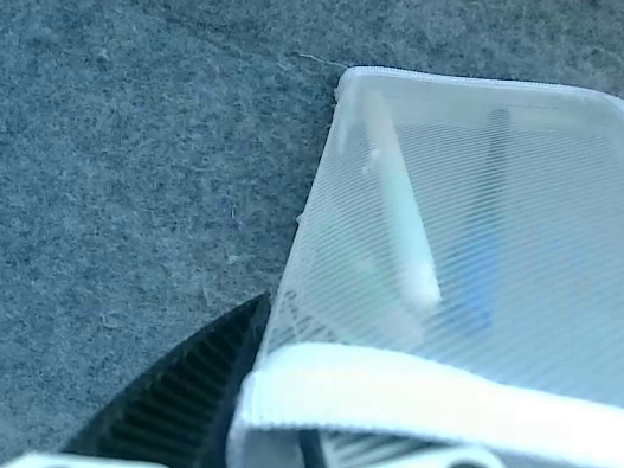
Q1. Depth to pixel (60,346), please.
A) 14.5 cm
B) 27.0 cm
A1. B) 27.0 cm

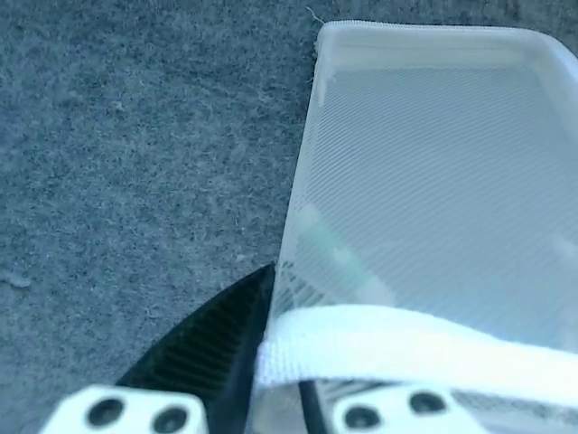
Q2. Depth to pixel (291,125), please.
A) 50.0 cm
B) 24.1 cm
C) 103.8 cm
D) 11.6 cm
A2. B) 24.1 cm

